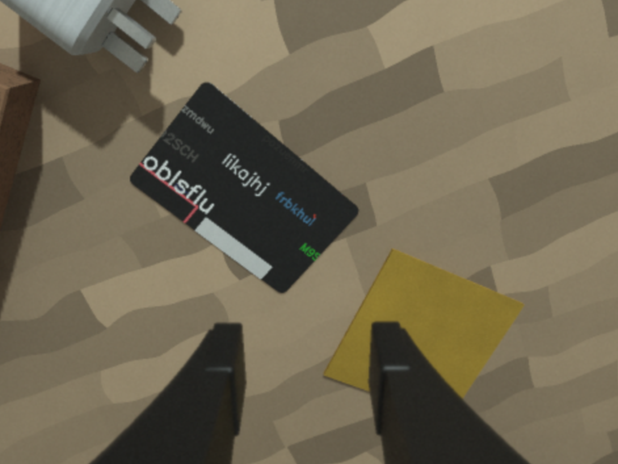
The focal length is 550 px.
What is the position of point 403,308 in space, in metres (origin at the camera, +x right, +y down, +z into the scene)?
(0.045, 0.036, 0.263)

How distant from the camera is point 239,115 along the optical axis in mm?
227

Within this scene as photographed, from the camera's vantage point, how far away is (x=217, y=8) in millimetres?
213

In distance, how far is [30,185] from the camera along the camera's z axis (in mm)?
230

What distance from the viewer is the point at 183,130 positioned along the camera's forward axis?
0.745 ft

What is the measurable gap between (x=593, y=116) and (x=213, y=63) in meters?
0.16

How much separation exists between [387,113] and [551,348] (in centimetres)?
14.9

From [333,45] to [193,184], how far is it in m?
0.08

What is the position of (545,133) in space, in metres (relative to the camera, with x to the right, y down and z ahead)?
(0.101, -0.042, 0.241)

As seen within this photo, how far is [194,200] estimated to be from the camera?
0.24 metres

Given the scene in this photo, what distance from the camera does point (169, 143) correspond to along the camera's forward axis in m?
0.23

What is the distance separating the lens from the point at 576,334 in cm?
27.9

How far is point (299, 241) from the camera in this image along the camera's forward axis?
0.814 feet

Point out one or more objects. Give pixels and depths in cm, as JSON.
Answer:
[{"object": "card", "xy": [243, 189], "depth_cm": 23.8}, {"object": "tile", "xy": [433, 320], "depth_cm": 26.7}]
